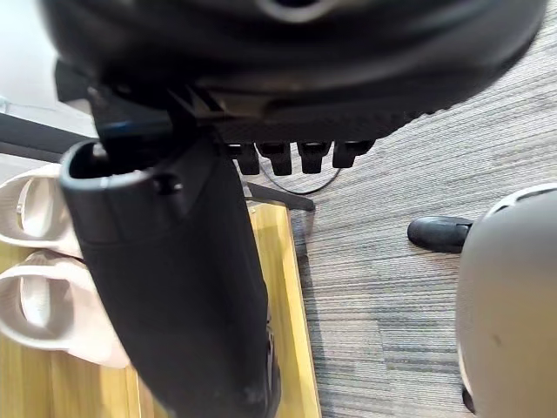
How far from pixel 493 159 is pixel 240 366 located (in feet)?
1.936

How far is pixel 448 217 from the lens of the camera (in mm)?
507

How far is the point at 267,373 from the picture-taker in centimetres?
7.1

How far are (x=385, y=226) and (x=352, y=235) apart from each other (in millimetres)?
73

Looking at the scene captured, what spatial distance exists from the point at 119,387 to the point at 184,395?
0.265m

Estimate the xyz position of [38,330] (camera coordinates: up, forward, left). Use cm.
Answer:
(-11.7, 25.2, 24.4)

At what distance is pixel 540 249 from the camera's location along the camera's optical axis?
0.370ft

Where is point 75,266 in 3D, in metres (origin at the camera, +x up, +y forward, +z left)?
(-0.050, 0.236, 0.192)

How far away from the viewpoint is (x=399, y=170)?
21.90 inches

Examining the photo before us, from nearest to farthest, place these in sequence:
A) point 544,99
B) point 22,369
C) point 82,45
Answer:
point 82,45, point 22,369, point 544,99

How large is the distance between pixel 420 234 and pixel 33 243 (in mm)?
580

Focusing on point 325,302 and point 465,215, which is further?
point 325,302

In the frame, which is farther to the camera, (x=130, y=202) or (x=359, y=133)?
(x=359, y=133)

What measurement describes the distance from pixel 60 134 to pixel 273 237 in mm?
402

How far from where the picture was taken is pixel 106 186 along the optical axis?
0.137 ft

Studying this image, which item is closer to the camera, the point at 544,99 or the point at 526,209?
the point at 526,209

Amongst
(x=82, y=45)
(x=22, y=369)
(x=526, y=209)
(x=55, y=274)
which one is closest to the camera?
(x=82, y=45)

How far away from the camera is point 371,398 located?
1.823ft

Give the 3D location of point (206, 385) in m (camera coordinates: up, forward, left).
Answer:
(-0.040, 0.060, 0.018)

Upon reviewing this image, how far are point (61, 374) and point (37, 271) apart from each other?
6.35 inches

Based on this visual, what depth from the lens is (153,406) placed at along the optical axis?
0.822 ft

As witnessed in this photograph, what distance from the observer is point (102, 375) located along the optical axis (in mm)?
263

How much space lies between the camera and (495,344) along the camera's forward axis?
0.117 meters
